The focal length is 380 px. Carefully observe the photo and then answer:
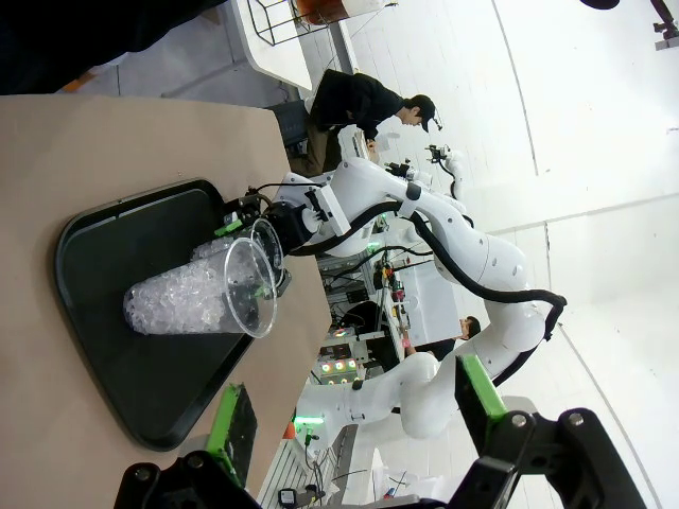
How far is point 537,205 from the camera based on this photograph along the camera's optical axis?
392.8cm

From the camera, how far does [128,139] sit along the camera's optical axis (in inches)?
15.26

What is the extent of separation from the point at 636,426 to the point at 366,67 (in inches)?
172.88

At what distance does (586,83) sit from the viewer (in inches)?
127.08

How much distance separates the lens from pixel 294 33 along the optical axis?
1.124m

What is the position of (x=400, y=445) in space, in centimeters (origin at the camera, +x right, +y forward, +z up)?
(49.2, 340.5, -163.1)

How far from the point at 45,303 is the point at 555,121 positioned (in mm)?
4416

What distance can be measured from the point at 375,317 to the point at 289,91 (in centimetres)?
232.4

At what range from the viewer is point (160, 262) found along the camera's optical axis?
42.9 centimetres

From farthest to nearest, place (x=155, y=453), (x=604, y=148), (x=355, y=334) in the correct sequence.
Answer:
1. (x=604, y=148)
2. (x=355, y=334)
3. (x=155, y=453)

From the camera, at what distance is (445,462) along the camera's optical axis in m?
3.038

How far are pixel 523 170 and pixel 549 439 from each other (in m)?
4.305

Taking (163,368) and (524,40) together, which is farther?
(524,40)

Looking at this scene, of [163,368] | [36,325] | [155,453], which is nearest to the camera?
[36,325]

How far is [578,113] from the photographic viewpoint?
11.133 feet

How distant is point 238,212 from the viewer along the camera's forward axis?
50.5 centimetres

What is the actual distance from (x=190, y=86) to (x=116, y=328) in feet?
3.417

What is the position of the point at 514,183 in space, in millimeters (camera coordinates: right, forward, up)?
(1816, 3872, 1014)

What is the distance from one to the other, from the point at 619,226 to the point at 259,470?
482.8 centimetres

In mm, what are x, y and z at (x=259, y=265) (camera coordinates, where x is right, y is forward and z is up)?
(-89, 373, 10)

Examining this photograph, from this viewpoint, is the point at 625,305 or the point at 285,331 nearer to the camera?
the point at 285,331

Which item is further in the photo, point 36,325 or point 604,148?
point 604,148

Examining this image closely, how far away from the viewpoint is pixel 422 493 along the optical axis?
1.172 m
